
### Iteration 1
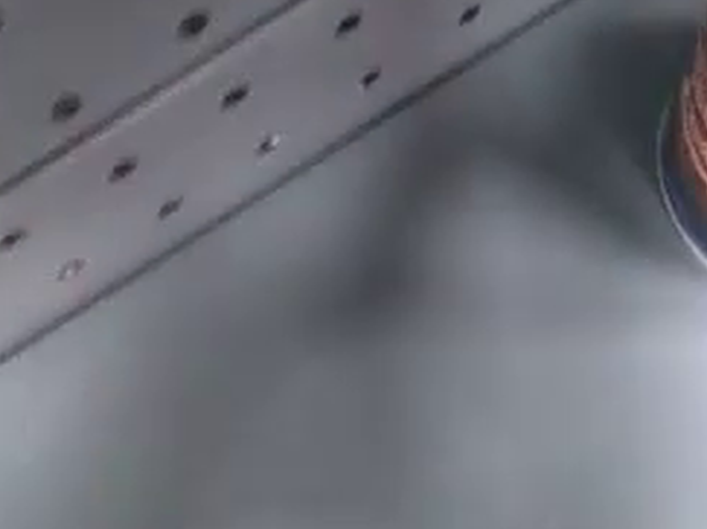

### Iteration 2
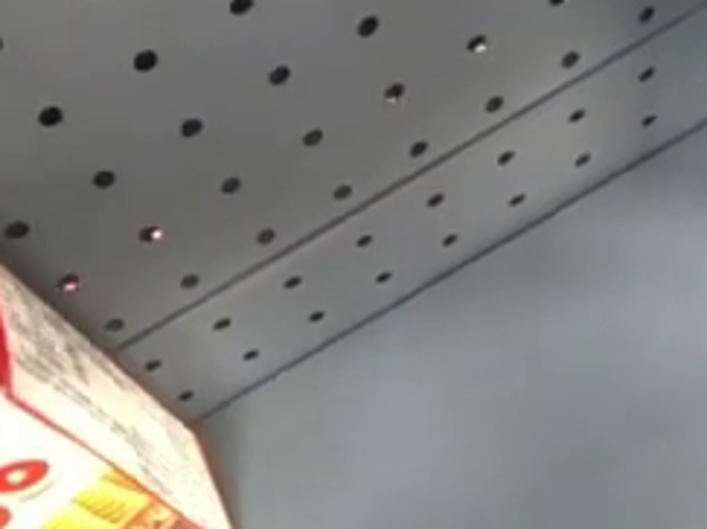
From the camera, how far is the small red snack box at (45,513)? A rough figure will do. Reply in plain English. The camera is 9 inches from the small red snack box at (45,513).
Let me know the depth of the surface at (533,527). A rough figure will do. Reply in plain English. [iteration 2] Its depth is about 11 inches.
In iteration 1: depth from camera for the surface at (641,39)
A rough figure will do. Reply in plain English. It's about 8 inches away.
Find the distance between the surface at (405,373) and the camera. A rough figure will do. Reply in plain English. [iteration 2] Its depth is about 12 inches.
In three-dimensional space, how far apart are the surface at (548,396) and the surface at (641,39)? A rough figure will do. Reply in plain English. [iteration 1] The distance is about 3 inches.
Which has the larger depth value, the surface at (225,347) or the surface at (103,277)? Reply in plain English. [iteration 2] My answer is the surface at (225,347).
